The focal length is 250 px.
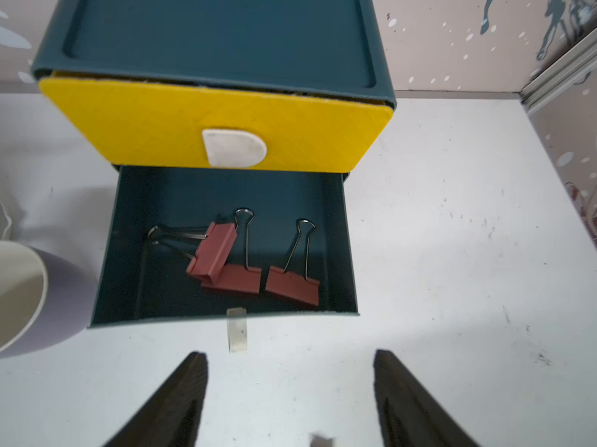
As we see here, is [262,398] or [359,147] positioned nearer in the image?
[359,147]

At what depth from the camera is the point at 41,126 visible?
32.7 cm

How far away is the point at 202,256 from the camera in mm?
218

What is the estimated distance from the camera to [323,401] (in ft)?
0.954

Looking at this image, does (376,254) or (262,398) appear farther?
(376,254)

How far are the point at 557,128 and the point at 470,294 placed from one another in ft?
1.435

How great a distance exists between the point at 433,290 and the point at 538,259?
7.88 inches

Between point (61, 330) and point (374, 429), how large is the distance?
0.332 m

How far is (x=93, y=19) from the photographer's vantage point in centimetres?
12.6

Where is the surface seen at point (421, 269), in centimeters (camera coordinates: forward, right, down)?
(36.6, 17.6, 6.2)

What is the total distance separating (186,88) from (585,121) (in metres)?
0.718

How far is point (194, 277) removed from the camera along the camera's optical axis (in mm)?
212

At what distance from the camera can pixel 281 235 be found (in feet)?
0.851

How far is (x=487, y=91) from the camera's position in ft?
1.799

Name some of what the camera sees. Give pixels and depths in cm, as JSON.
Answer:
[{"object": "drawer", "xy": [208, 38], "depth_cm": 13.5}]

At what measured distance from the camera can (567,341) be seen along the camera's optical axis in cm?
37.3

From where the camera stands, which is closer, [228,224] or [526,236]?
[228,224]

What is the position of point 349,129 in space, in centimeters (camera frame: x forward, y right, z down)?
(15.8, 3.2, -5.6)
